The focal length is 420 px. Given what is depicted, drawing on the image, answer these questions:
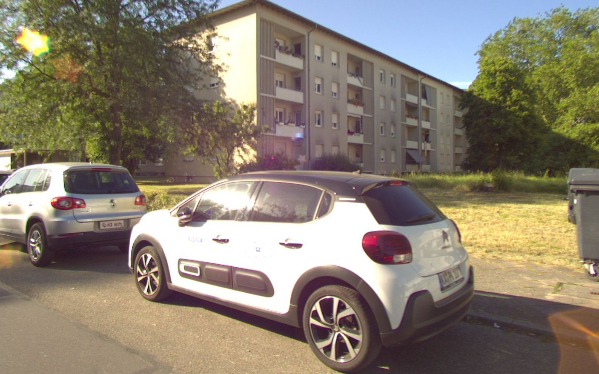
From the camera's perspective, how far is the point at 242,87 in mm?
30374

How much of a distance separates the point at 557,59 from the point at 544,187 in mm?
46451

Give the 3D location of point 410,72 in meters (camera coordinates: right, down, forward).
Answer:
(13.16, -13.42, 51.77)

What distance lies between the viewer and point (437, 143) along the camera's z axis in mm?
59238

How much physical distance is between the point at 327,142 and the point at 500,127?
1592 cm

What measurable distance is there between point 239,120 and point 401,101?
28.3 m

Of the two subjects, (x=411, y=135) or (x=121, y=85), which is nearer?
(x=121, y=85)

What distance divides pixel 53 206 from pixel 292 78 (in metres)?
30.5

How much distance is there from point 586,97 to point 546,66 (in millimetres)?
7681

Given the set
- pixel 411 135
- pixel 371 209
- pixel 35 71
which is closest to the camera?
pixel 371 209

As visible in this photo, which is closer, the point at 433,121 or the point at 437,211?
the point at 437,211

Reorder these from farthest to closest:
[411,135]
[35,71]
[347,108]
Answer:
[411,135] → [347,108] → [35,71]

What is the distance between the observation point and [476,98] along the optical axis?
4225 cm

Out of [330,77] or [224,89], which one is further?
[330,77]

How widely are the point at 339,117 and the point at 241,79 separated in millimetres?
11536

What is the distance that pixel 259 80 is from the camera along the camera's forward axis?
29883 mm

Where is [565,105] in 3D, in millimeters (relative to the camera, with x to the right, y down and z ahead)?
(31483, -9532, 53659)

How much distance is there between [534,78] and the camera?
189 ft

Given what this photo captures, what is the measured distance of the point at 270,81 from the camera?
31.3 meters

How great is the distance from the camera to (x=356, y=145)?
42741 mm

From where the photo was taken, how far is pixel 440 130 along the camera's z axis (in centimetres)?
6020

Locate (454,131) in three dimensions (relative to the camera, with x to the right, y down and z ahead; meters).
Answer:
(22.93, -8.14, 65.85)

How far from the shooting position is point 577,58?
2115 inches
